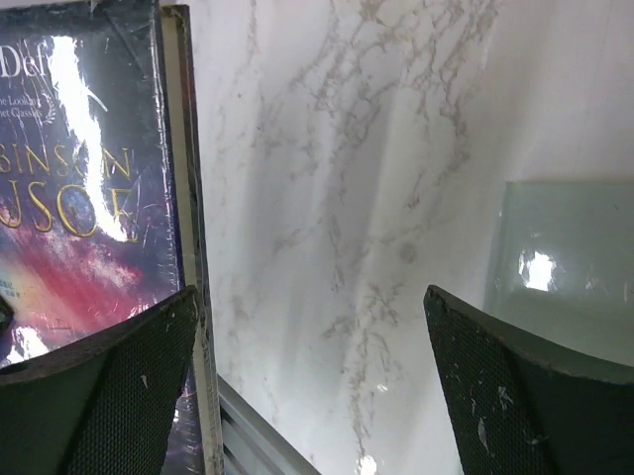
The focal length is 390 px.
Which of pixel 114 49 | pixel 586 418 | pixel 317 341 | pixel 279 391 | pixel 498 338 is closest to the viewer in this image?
pixel 586 418

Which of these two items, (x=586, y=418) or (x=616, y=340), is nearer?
(x=586, y=418)

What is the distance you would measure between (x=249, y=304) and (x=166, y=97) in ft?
0.85

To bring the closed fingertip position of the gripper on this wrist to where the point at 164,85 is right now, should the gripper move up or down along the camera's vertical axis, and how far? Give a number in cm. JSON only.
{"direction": "up", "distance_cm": 7.0}

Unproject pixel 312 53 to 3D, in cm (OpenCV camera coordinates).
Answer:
(-0.2, -15.4, 32.1)

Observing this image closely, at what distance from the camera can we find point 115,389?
86mm

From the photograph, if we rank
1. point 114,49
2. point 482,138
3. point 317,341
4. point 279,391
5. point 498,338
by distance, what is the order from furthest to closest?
point 279,391 → point 317,341 → point 482,138 → point 114,49 → point 498,338

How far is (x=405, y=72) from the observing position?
24.5 centimetres

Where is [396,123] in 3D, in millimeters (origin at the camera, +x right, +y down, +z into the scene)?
(52, -74, 247)

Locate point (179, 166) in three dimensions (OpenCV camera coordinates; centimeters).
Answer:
(-4.7, -2.5, 13.3)

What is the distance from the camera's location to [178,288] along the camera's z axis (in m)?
0.14

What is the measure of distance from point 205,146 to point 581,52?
0.39 metres

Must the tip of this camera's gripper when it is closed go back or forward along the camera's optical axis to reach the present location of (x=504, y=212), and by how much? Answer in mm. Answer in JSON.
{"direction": "forward", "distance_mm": 42}

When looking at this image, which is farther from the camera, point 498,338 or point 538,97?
point 538,97

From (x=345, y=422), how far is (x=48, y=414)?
0.23m

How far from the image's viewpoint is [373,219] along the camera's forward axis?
25.6 cm

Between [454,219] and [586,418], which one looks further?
[454,219]

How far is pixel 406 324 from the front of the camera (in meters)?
0.23

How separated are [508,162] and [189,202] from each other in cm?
15.3

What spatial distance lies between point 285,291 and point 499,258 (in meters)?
0.18

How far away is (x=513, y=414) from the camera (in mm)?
82

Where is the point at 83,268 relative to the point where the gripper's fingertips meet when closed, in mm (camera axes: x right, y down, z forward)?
(-92, -8, 7)

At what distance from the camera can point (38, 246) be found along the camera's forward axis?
0.526 feet

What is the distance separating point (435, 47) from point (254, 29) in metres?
0.24

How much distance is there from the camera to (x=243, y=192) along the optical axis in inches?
15.26

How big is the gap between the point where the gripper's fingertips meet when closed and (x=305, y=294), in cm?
15.5

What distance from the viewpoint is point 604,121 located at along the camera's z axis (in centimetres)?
16.3
